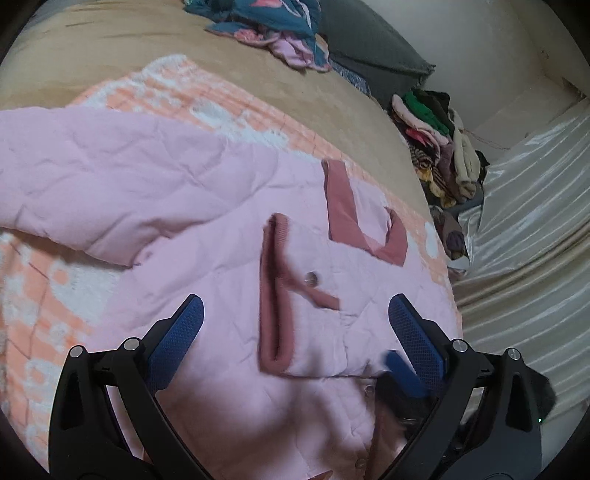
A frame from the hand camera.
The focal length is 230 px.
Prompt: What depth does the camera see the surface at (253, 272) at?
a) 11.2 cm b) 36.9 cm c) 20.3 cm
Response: c) 20.3 cm

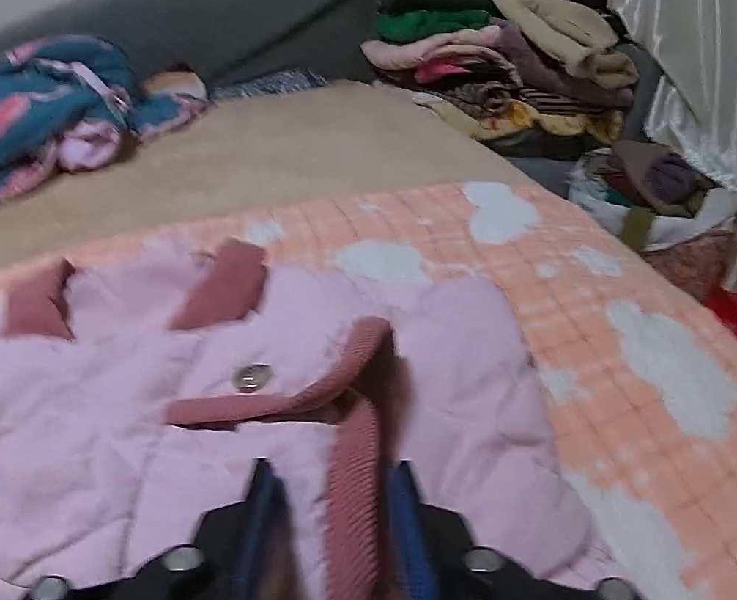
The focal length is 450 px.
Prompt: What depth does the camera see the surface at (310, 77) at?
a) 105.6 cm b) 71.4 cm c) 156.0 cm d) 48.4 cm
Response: c) 156.0 cm

